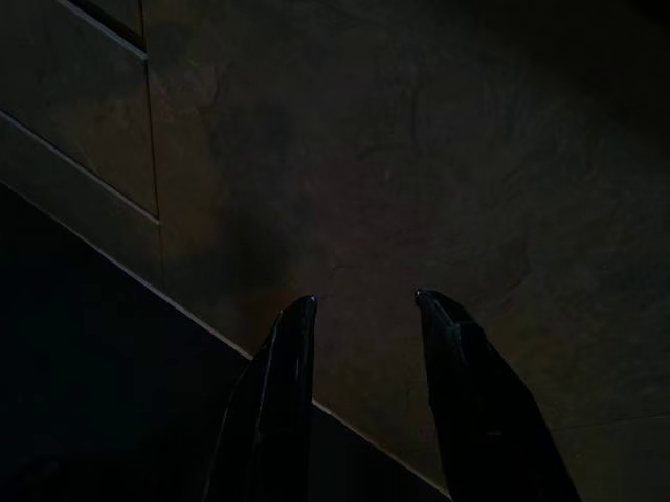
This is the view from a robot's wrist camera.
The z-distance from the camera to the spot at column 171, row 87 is 29 cm.
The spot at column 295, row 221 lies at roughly 30 cm from the camera.
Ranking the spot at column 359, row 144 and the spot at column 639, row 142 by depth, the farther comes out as the spot at column 359, row 144.
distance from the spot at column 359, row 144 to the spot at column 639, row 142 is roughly 13 cm
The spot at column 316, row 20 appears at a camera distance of 22 cm.
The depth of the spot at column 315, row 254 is 31 cm.
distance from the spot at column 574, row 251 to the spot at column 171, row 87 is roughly 27 cm
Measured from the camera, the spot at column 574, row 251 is 22 cm away.
